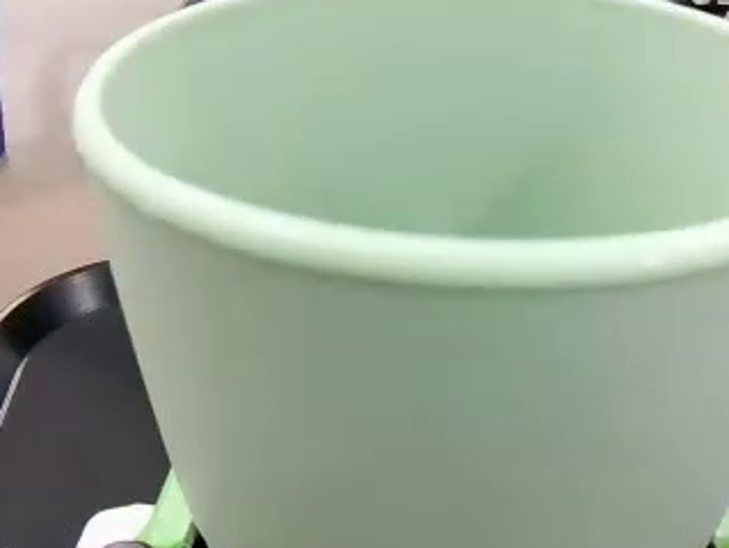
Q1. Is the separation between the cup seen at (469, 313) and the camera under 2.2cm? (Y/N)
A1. N

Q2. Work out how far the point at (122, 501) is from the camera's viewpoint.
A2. 23.9cm

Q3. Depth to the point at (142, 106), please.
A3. 9.0cm

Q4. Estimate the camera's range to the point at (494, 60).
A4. 11.3cm

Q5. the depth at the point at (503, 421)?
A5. 5.9cm

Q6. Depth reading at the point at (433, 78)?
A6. 11.6cm

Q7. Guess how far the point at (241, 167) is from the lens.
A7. 10.9cm

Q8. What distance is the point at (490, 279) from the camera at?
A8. 5.1cm

